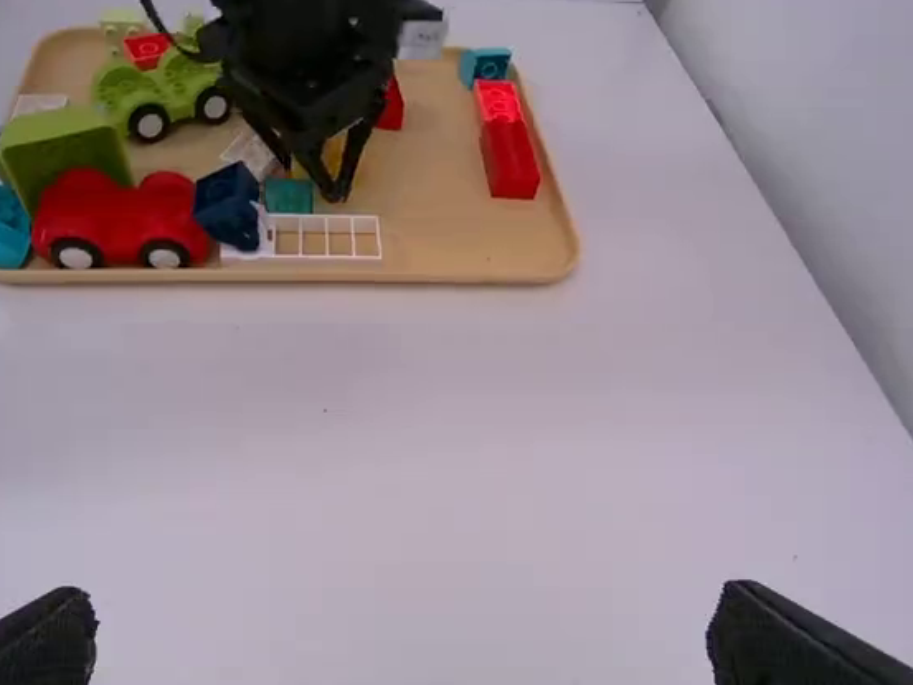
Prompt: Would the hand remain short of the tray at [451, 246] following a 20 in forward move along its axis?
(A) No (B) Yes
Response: (A) No

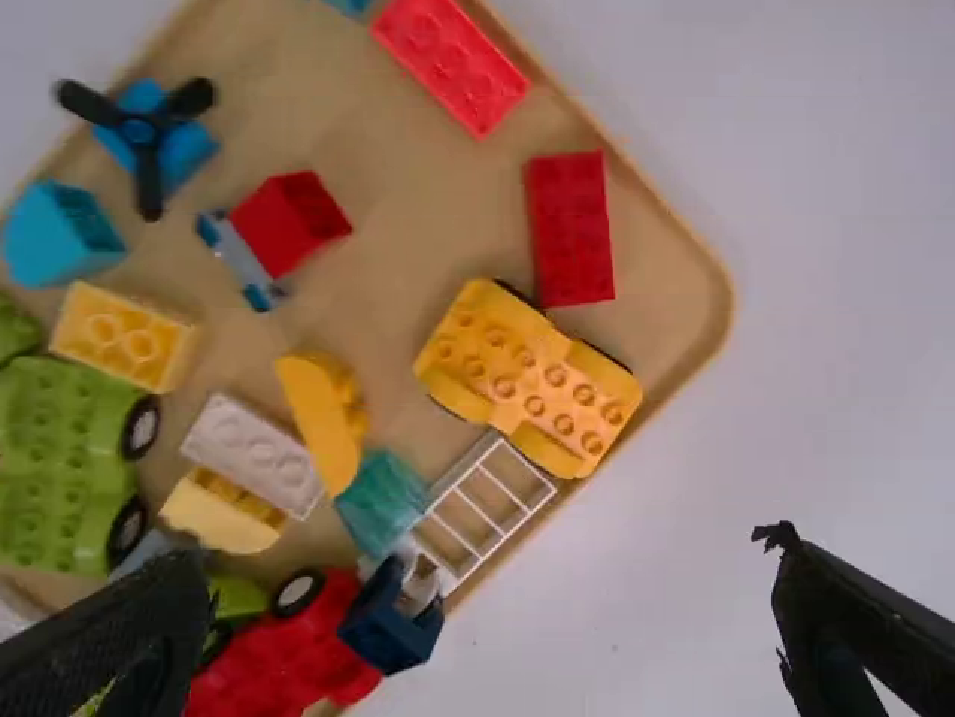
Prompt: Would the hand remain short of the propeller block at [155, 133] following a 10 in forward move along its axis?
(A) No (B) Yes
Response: (A) No

